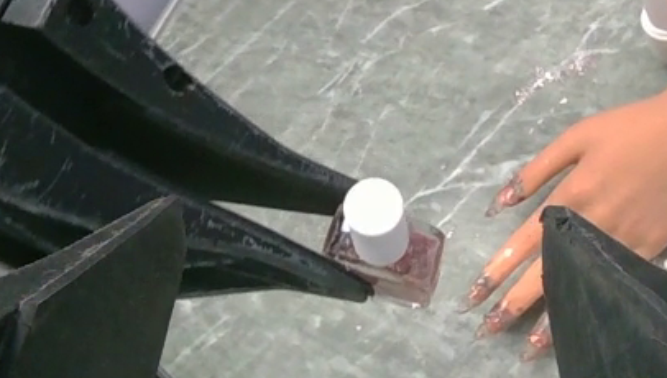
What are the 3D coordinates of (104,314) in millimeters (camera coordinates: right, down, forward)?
(-35, 19, 113)

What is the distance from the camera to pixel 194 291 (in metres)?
0.235

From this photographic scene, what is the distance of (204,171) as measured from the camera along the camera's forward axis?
219 mm

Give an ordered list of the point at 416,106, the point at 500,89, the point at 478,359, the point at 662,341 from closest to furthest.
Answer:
the point at 662,341 → the point at 478,359 → the point at 500,89 → the point at 416,106

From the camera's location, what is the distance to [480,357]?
45.3cm

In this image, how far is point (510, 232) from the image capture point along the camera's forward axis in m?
0.465

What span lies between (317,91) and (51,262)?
484 millimetres

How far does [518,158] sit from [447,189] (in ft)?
0.178

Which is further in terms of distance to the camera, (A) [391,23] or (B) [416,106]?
(A) [391,23]

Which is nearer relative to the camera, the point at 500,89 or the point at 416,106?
the point at 500,89

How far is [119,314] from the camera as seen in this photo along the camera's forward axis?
0.390 ft

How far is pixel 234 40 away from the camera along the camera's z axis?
65.6 centimetres

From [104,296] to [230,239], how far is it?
8.9 centimetres

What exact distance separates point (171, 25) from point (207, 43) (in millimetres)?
60

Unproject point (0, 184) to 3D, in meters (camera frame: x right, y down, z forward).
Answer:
(-0.075, -0.001, 0.166)

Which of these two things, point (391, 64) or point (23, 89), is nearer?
point (23, 89)

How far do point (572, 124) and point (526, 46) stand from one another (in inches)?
2.81

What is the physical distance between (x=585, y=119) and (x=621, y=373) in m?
0.347

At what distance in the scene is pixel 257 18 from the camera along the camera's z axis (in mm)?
649

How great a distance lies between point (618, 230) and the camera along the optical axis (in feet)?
1.306

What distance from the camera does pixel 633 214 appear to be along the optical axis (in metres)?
0.393

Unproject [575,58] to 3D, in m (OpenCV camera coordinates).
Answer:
(0.167, -0.090, 0.475)

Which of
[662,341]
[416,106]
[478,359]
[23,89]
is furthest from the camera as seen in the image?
[416,106]
